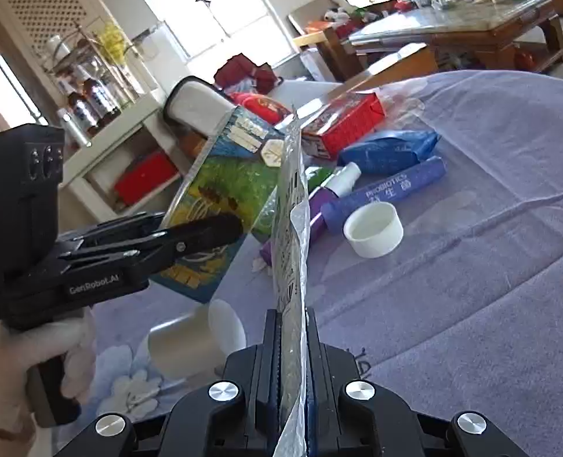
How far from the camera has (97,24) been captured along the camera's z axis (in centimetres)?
177.2

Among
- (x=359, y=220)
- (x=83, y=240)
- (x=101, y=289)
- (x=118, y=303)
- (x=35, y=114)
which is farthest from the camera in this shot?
(x=35, y=114)

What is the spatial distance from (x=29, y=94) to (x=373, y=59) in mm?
2745

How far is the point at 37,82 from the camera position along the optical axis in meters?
1.95

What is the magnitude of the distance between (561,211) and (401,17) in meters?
2.78

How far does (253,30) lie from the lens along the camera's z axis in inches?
130.55

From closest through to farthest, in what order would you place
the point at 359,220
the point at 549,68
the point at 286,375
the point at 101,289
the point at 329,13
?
the point at 286,375 < the point at 101,289 < the point at 359,220 < the point at 549,68 < the point at 329,13

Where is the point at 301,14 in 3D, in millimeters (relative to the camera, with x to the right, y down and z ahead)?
(208, -2252, 3290)

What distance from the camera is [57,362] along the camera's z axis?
0.18 metres

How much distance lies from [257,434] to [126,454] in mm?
30

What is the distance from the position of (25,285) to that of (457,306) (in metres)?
0.23

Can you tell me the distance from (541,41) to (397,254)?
8.189 ft

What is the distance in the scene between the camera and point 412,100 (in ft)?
1.29

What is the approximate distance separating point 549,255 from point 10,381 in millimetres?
327

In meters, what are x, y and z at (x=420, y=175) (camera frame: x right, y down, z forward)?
(0.107, -0.042, 0.262)

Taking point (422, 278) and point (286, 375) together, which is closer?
point (286, 375)

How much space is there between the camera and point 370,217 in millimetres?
243

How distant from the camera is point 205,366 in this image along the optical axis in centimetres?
21.3

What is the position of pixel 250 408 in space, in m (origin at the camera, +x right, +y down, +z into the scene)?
(-0.007, 0.043, 0.078)

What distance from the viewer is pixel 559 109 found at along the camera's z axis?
0.769 feet

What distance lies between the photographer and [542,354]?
12.6 cm

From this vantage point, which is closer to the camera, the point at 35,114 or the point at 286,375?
the point at 286,375

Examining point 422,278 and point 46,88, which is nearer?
point 422,278
